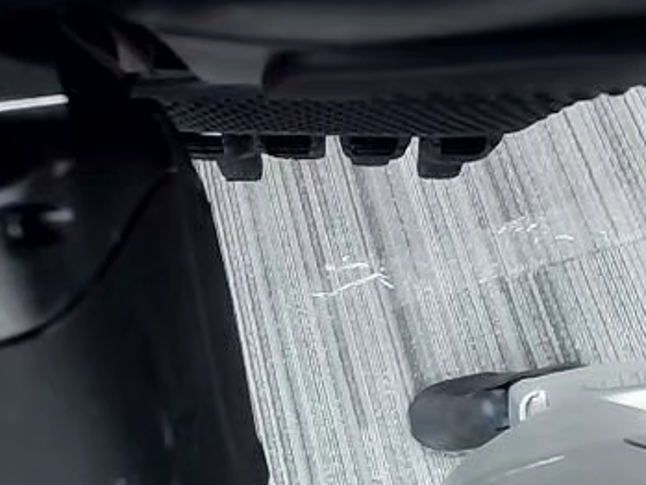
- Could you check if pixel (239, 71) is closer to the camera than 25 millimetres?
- no
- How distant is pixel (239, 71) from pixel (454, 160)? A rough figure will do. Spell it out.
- fifty-five millimetres
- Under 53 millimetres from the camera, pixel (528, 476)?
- no
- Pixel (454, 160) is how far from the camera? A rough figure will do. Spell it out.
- one hundred five millimetres
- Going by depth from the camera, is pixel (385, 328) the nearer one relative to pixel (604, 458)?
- no
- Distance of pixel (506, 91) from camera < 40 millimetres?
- no
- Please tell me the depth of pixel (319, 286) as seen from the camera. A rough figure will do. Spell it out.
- six hundred fifty-three millimetres
